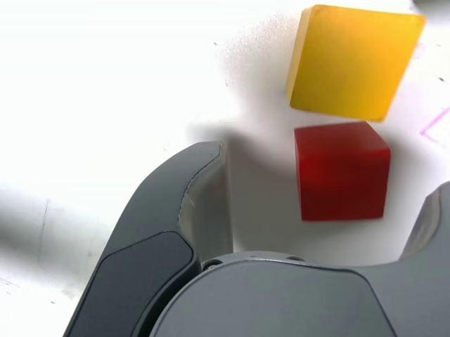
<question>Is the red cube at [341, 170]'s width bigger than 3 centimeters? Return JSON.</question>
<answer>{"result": true}</answer>
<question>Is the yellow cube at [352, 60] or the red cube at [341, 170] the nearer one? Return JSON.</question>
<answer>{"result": "yellow cube"}</answer>
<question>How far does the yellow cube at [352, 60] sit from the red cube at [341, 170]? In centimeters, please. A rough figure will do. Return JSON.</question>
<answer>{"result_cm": 5}</answer>
